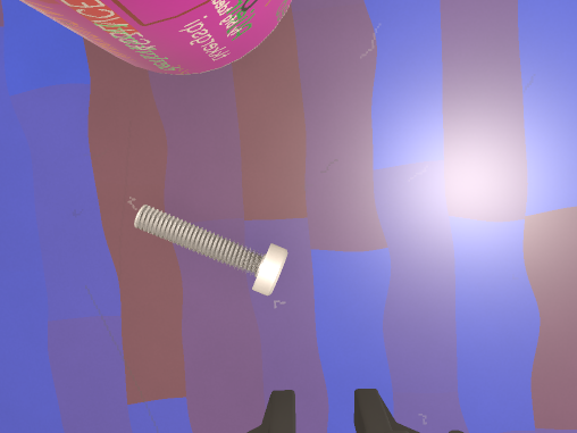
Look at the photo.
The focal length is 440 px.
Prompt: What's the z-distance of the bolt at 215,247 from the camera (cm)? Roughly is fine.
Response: Maybe 13 centimeters.

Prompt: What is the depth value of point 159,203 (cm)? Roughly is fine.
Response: It's about 14 centimeters away.

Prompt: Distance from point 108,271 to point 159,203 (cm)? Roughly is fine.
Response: Around 3 centimeters, point to point.

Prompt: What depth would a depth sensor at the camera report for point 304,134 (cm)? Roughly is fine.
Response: 14 centimeters from the camera.

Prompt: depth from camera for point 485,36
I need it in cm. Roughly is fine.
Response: The camera is 13 centimeters from point 485,36.

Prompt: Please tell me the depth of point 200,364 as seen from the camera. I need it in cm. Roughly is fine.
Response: 15 centimeters from the camera.

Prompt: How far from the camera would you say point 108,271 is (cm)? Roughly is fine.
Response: Roughly 14 centimeters.

